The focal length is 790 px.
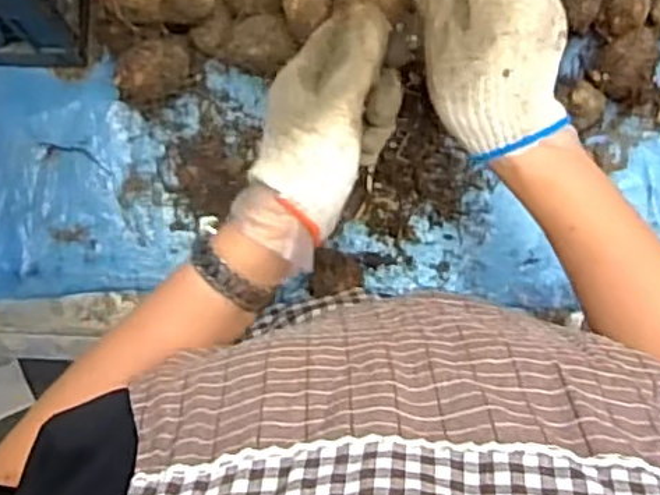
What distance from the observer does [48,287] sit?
25.74 inches

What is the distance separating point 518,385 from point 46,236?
44.4 centimetres

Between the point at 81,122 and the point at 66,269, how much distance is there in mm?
123

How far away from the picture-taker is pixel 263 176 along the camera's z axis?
0.42 meters

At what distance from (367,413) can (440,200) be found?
0.33 metres

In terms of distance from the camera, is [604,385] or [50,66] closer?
[604,385]

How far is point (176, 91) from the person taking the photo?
2.131ft

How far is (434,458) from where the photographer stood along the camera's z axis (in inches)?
12.21

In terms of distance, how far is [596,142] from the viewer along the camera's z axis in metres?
0.63

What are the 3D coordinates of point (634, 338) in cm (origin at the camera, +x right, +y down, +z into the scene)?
(16.8, 5.0, 43.3)

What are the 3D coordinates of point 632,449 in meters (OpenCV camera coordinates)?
(0.124, 0.083, 0.322)

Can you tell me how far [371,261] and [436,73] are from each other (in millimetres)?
242

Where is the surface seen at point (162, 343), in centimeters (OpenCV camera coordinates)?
(-9.2, 5.3, 43.5)

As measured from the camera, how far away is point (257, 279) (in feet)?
1.43

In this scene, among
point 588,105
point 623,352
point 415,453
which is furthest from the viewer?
point 588,105

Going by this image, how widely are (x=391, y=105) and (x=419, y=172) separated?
7.48 inches

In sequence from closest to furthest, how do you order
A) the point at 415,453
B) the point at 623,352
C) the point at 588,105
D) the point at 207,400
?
the point at 415,453 < the point at 207,400 < the point at 623,352 < the point at 588,105

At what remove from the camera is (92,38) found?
2.154ft

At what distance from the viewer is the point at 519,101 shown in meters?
0.42

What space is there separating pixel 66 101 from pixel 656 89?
0.48 meters

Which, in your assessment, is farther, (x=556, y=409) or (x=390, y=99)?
(x=390, y=99)

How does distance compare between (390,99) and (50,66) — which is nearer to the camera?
(390,99)

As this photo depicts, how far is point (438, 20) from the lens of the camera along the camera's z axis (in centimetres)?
41.2
